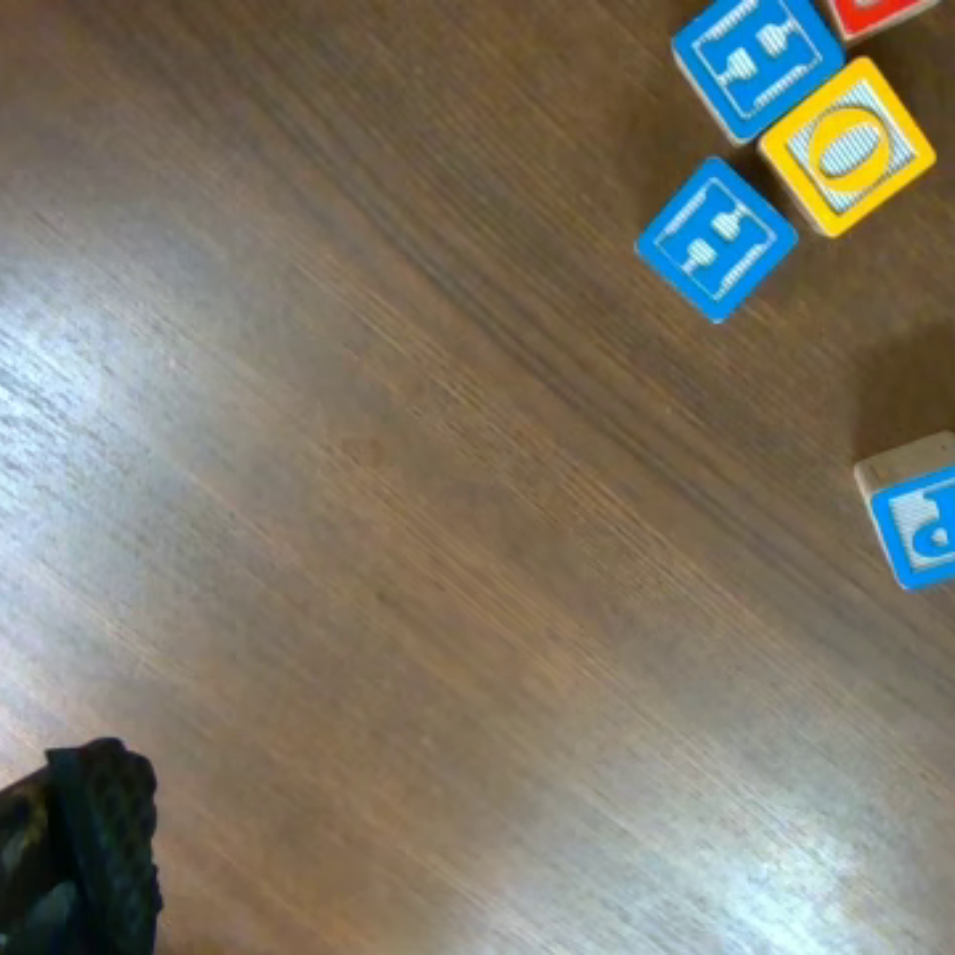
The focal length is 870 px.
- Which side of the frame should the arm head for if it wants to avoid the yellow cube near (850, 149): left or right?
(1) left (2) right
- (1)
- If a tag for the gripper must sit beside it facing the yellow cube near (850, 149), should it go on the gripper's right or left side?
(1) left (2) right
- (2)
